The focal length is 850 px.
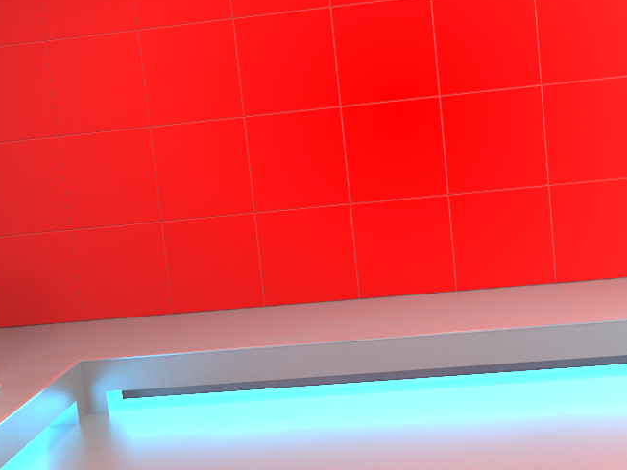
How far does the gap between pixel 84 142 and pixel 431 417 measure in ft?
7.66

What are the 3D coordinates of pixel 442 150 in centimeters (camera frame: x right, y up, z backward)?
(65, 43, -428)

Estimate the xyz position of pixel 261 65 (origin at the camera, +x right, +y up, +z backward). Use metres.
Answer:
(-0.26, 0.86, -4.31)

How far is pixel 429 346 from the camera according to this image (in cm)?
362

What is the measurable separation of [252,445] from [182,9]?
2260 millimetres

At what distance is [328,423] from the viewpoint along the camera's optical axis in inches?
134

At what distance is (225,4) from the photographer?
428cm

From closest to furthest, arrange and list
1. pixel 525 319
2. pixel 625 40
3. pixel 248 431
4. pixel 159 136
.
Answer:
pixel 248 431
pixel 525 319
pixel 625 40
pixel 159 136

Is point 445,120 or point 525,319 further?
point 445,120

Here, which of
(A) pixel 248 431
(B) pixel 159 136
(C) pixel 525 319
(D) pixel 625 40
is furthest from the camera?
(B) pixel 159 136

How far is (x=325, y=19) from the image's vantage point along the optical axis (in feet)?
13.9

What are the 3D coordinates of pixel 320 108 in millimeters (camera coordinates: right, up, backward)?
(34, 643, -4315)

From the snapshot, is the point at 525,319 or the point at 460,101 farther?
the point at 460,101

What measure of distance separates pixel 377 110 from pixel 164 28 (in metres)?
1.17

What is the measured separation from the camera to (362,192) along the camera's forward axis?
435 cm

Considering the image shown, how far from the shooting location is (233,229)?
4449mm

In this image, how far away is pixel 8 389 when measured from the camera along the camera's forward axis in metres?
3.44

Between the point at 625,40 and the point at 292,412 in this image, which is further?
the point at 625,40

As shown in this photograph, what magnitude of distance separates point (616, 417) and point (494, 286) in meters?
1.29

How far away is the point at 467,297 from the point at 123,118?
6.51 feet

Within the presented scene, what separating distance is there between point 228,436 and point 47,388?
0.76 meters

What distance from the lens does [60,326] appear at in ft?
14.9

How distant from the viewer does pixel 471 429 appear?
3.18m
